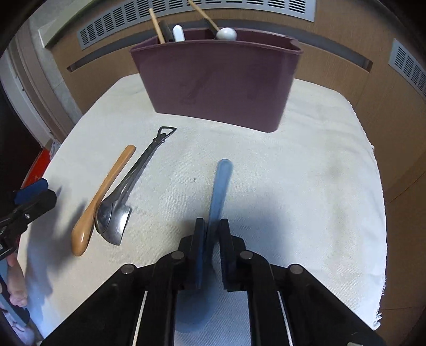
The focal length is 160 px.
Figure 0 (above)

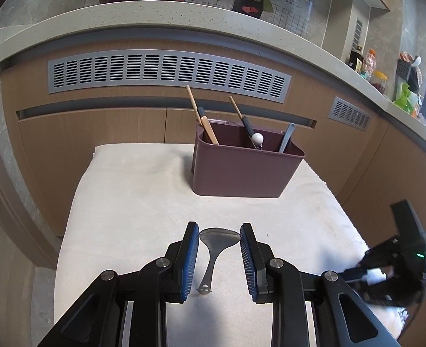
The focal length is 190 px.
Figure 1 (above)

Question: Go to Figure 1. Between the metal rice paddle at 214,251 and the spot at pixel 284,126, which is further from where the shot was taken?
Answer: The spot at pixel 284,126.

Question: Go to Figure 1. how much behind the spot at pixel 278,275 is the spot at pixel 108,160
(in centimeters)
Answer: 27.9 cm.

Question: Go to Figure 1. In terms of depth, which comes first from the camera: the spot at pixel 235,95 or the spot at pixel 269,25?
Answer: The spot at pixel 269,25.

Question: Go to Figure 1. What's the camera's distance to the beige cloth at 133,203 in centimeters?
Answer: 27.6 cm.

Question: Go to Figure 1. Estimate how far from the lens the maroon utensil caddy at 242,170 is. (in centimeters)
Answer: 29.2 cm.

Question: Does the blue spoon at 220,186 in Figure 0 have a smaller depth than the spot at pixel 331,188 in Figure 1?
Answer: Yes.

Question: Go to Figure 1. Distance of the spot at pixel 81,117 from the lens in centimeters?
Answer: 33.9 cm.

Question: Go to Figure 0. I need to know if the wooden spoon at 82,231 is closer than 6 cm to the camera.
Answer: No.

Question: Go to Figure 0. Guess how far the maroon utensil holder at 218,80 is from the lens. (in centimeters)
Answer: 14.1 cm.

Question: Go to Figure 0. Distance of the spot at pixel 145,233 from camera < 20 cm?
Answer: Yes.

